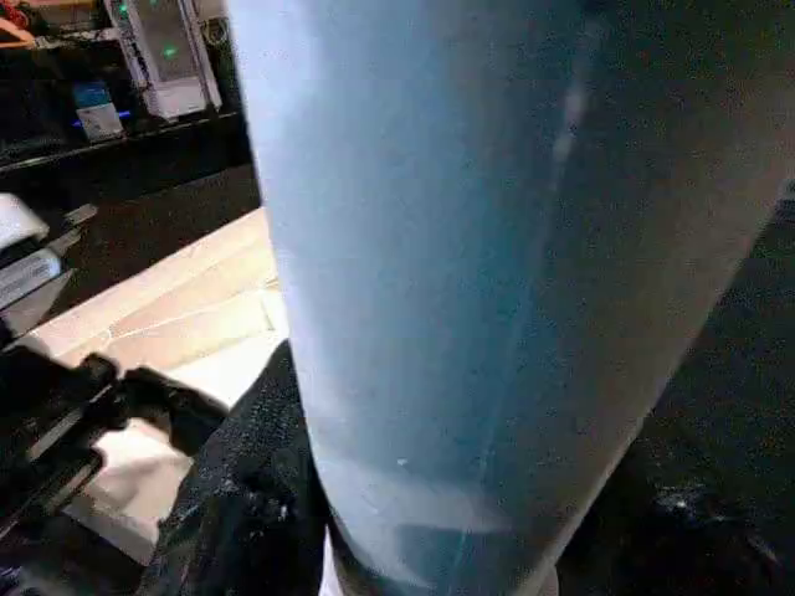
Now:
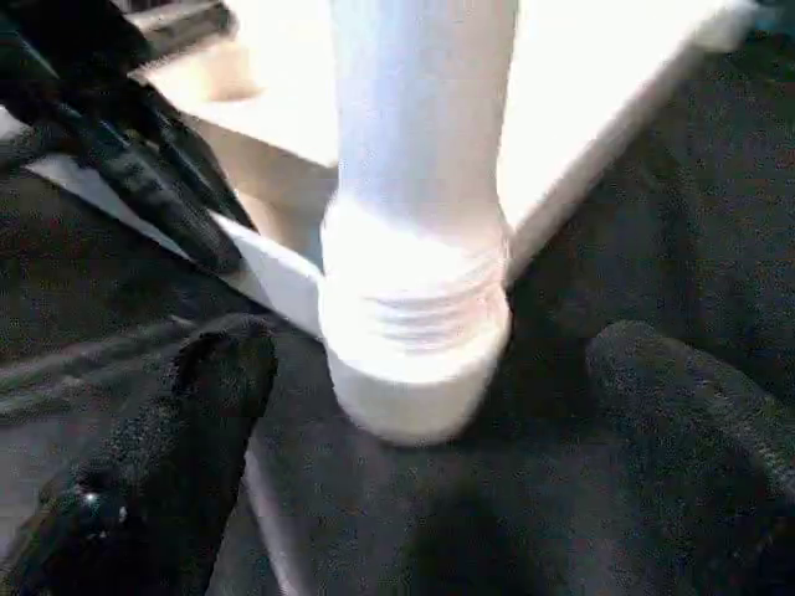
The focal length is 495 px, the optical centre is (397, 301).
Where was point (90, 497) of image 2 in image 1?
on the gripper
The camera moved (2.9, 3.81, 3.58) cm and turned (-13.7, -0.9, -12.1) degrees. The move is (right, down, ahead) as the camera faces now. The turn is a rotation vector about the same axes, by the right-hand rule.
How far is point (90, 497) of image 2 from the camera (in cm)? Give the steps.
In image 1: it moves with the camera, so can't triangulate
Depth by eye ≈ 5.8 cm
